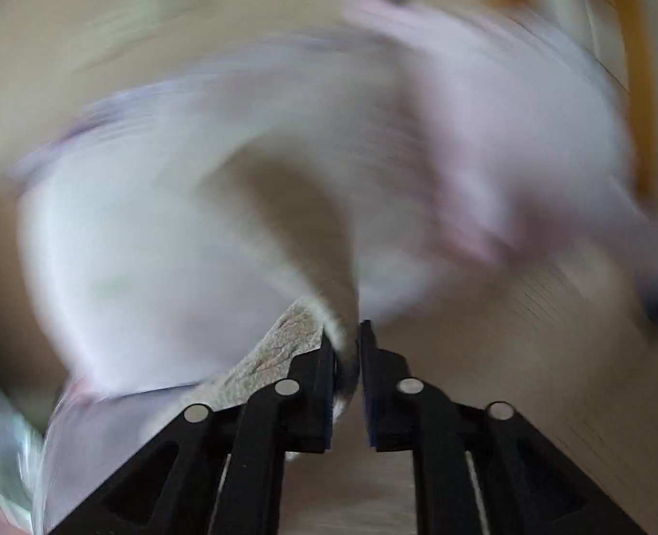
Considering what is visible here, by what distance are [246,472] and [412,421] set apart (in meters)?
0.043

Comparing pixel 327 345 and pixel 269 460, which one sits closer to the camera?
pixel 269 460

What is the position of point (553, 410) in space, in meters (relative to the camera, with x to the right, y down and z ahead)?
(0.149, 0.098, 0.138)

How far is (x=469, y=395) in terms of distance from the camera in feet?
0.564

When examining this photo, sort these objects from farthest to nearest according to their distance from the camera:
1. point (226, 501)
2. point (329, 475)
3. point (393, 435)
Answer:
point (329, 475) → point (393, 435) → point (226, 501)

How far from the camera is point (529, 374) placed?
0.166 metres

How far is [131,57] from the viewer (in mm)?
212

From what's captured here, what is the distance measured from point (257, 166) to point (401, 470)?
0.643 feet

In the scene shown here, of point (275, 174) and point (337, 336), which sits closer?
point (337, 336)

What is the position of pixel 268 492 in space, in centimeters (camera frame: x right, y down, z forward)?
(-1.3, 4.4, 4.5)

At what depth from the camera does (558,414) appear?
13.4 centimetres

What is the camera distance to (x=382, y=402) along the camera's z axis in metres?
0.074

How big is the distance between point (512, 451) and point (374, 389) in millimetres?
42

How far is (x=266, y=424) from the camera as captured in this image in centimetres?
6.4

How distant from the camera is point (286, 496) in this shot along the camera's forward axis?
0.472 ft

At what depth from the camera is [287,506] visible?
0.138 meters

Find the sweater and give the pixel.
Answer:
(284, 343)
